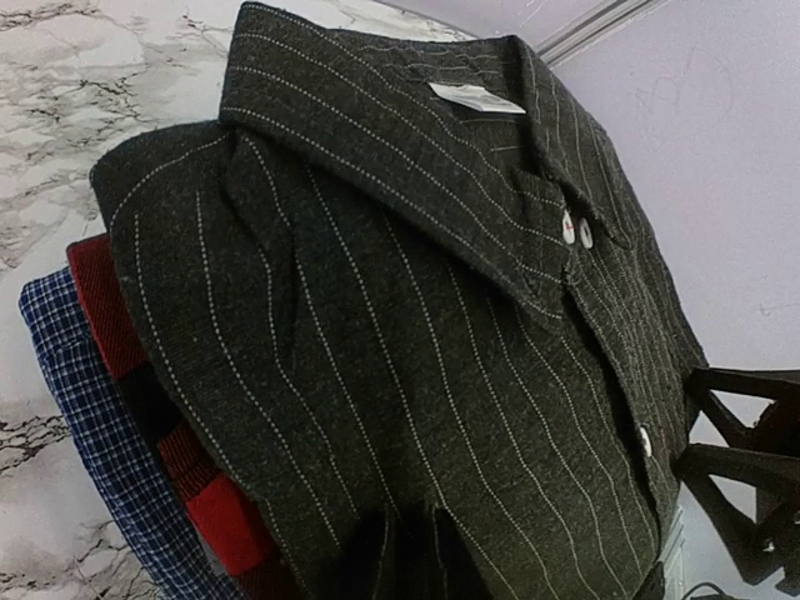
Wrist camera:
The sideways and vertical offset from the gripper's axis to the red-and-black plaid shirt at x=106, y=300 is 3.1 in left and 2.0 in up.
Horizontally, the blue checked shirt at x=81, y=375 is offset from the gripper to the left.
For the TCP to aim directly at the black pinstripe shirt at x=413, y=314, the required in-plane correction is 0.0 in right and 1.9 in up.
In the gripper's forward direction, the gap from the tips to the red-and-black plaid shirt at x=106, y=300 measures 0.7 in.
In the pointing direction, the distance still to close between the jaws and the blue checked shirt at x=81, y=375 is 1.5 in.
